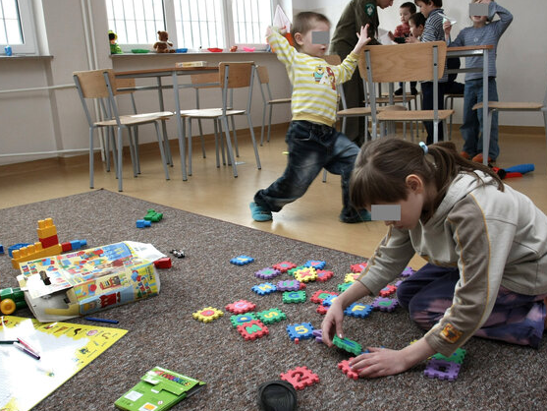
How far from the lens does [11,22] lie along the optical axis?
424 centimetres

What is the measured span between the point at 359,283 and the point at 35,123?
3810mm

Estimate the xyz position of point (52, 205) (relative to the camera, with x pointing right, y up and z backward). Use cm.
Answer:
(-127, 0, -308)

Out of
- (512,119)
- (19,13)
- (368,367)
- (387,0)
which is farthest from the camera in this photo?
(512,119)

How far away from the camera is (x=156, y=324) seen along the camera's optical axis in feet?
4.94

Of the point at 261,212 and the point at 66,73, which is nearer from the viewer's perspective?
the point at 261,212

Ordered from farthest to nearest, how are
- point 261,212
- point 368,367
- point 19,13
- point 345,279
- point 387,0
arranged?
point 19,13 → point 387,0 → point 261,212 → point 345,279 → point 368,367

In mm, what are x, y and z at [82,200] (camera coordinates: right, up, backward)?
(-1125, 34, -3165)

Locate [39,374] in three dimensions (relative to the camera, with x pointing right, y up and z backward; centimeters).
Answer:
(-55, -40, -128)

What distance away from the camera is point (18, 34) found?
14.0 ft

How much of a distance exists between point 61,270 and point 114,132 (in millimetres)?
2752

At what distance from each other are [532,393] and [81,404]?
96cm

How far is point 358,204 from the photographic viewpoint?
1107mm

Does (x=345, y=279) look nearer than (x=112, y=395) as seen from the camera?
No

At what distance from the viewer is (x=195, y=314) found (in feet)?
5.02

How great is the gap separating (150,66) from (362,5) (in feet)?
7.85

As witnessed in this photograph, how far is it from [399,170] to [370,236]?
114 centimetres

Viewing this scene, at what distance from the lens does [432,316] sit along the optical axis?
1308 millimetres

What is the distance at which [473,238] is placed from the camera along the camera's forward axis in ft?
3.35

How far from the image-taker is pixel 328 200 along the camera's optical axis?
113 inches

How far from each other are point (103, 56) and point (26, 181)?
1.29 m

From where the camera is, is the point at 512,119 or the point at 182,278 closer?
the point at 182,278

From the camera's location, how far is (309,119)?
2.28 meters
